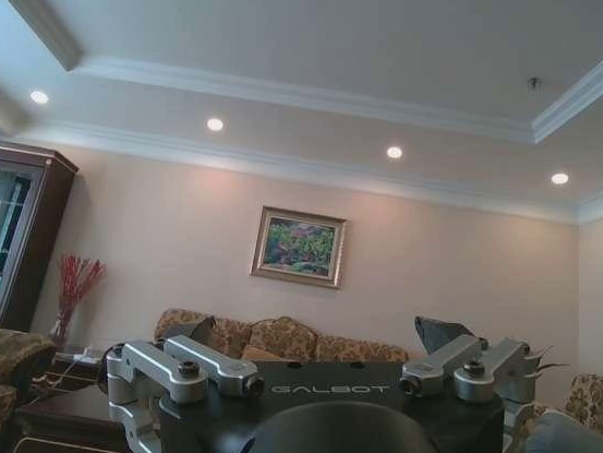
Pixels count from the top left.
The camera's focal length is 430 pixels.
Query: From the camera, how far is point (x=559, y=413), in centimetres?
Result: 206.1 cm.
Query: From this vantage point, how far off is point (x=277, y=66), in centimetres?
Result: 290.8 cm.
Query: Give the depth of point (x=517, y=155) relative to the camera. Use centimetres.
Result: 336.6 cm.
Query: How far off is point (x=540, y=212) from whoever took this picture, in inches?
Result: 161.2 in.
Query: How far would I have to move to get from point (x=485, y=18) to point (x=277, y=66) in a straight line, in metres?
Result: 1.317 m.
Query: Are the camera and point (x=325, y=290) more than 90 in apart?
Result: Yes.
